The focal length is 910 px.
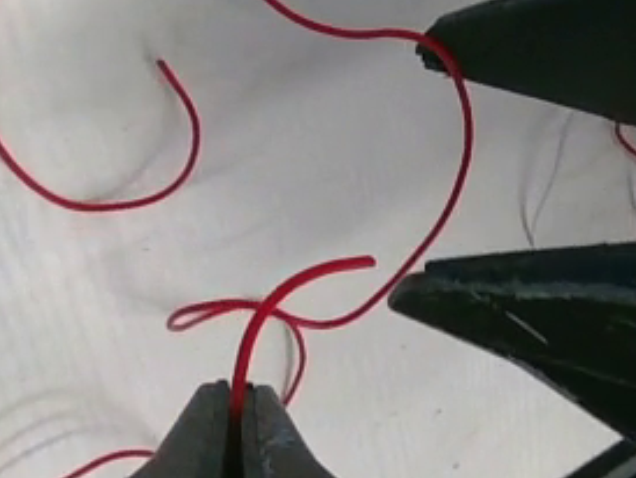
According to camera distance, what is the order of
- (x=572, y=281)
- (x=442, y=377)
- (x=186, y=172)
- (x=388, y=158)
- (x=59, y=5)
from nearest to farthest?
(x=572, y=281)
(x=59, y=5)
(x=186, y=172)
(x=388, y=158)
(x=442, y=377)

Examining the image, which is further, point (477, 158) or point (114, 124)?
point (477, 158)

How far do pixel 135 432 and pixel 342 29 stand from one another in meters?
0.128

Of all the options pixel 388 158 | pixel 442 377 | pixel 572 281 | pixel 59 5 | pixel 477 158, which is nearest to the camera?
pixel 572 281

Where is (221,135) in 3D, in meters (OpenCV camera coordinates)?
(-0.026, -0.027, 0.245)

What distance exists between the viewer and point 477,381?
0.336 m

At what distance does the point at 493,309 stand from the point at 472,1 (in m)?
0.143

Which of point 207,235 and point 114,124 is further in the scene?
point 207,235

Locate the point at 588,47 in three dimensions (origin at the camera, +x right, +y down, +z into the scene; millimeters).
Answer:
(56, -40, 198)

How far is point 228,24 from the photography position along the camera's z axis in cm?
23.6

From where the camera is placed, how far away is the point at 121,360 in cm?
24.8

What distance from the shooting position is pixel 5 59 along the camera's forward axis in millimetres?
206

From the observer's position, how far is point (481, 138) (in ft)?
0.982

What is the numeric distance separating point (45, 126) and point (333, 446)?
14.9 centimetres

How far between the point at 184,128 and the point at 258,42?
3.0cm

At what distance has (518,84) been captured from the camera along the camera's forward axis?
21.0 cm

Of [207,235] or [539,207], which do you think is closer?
[207,235]

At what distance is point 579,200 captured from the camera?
1.106ft

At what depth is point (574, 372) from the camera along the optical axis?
0.570ft

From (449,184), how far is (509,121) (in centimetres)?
3.0

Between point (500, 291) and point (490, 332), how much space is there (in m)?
0.012

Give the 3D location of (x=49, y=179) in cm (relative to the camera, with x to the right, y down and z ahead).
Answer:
(-6.6, -1.4, 22.1)

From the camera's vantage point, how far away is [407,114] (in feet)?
0.917
